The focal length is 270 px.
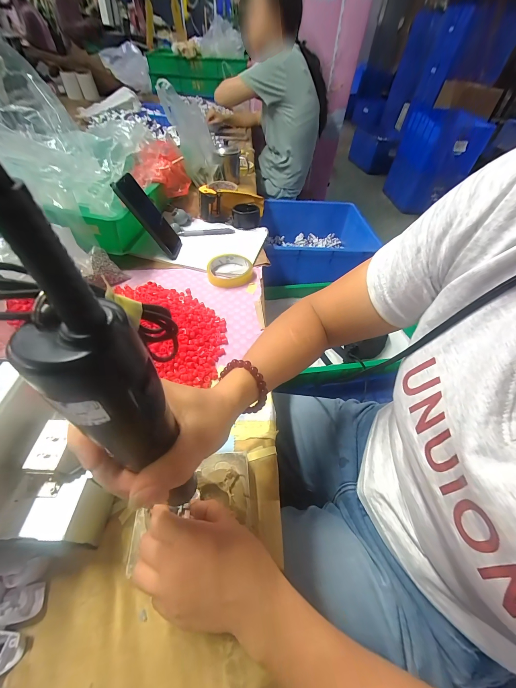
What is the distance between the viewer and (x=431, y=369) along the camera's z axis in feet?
0.72

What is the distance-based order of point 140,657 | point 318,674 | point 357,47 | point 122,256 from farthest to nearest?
point 357,47
point 122,256
point 140,657
point 318,674

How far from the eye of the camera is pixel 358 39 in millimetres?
1779

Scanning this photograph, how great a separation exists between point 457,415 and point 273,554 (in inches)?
8.92

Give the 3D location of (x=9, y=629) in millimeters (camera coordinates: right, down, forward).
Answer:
(-208, 240, 224)

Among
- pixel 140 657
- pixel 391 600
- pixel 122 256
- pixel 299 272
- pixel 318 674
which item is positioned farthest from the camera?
pixel 299 272

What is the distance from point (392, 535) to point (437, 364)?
0.22 metres

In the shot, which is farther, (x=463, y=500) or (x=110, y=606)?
(x=110, y=606)

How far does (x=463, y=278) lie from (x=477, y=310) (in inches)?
0.99

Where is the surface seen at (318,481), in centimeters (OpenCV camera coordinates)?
(9.9, 22.4, 43.7)

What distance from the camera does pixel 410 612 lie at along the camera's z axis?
289 mm

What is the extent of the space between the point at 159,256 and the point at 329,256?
677 millimetres

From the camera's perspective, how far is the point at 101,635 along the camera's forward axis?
233 millimetres

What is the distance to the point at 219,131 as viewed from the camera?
5.141 ft

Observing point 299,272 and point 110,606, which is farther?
point 299,272

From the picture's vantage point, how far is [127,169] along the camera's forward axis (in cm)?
74.8

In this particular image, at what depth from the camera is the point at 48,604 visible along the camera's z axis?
0.800ft

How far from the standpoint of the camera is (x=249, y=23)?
1072 mm

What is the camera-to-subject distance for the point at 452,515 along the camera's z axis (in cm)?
18.9

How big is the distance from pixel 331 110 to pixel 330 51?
29.0cm

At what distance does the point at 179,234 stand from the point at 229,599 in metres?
0.69

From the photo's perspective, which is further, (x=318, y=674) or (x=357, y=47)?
(x=357, y=47)

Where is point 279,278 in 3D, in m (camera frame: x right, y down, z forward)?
(0.084, -0.252, 1.028)
